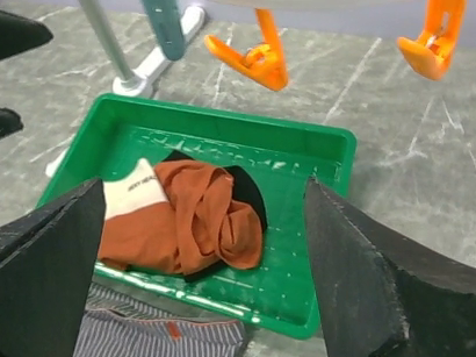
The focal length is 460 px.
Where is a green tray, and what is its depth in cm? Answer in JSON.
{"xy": [122, 130], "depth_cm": 69.8}
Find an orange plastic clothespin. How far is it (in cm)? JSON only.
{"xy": [264, 64], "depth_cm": 22.4}
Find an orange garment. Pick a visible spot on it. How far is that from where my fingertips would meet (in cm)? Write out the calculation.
Where the fingertips would meet: at (201, 191), depth ≈ 14.9 cm
Orange garment: at (181, 235), depth ≈ 54.0 cm
Ahead = object depth − fingertip depth = 54.0 − 14.9 = 39.1 cm
Right of the fingertips ≈ -3.7 cm
Down from the fingertips ≈ 10.0 cm
Total distance = √(ahead² + right² + down²) = √(39.1² + (-3.7)² + 10.0²) = 40.5 cm
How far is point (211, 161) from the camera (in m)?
0.635
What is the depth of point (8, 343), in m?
0.083
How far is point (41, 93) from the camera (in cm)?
78.8
